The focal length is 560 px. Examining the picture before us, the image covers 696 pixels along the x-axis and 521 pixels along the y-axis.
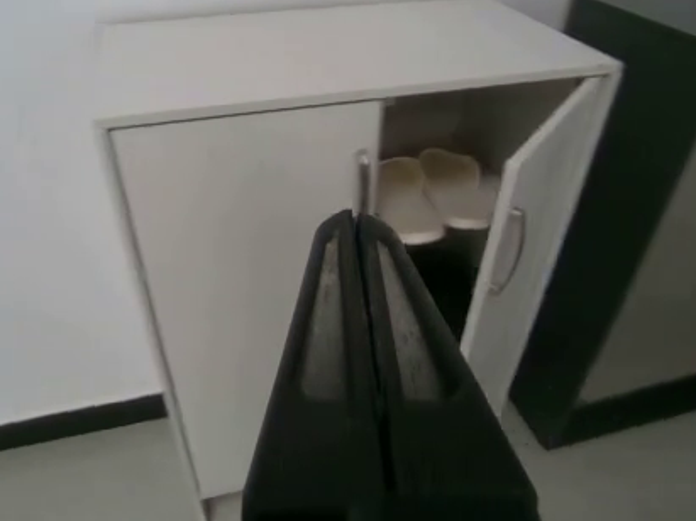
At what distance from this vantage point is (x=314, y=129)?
469 mm

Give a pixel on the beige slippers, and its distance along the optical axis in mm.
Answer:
[429, 191], 690 mm

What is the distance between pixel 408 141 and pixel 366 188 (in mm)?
334

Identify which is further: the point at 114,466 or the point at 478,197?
the point at 114,466

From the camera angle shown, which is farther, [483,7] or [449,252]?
[449,252]

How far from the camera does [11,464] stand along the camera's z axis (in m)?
0.93

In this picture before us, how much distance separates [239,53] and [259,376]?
35.7cm

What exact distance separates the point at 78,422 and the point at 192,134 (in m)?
0.74

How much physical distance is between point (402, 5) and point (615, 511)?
2.965ft

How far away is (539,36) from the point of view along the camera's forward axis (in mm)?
594

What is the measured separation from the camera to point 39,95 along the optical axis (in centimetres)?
62.5

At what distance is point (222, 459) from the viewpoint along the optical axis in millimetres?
725

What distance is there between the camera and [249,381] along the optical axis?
644 millimetres

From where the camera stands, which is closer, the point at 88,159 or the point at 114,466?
the point at 88,159

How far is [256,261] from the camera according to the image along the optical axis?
1.749 ft

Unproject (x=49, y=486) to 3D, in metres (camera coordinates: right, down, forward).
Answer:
(-0.510, 0.387, 0.909)

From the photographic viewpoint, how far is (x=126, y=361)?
91.8 cm

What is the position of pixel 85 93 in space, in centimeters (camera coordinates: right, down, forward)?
(-31.4, -20.0, 63.5)
